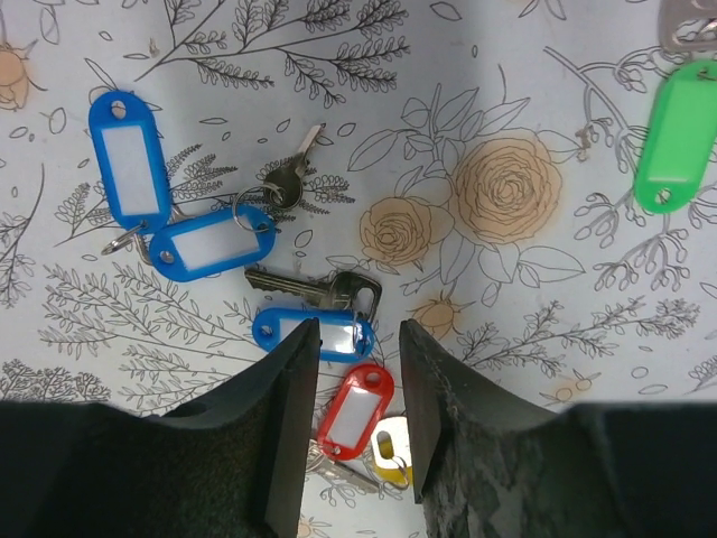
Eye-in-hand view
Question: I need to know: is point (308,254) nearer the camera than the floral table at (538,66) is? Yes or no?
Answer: No

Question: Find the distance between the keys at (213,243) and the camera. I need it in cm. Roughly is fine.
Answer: Approximately 16 cm

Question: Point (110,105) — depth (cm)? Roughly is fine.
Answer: Approximately 15 cm

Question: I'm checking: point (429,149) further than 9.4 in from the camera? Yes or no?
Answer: No

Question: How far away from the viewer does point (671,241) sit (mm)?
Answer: Approximately 160 mm

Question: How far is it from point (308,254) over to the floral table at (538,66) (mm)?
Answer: Approximately 101 mm

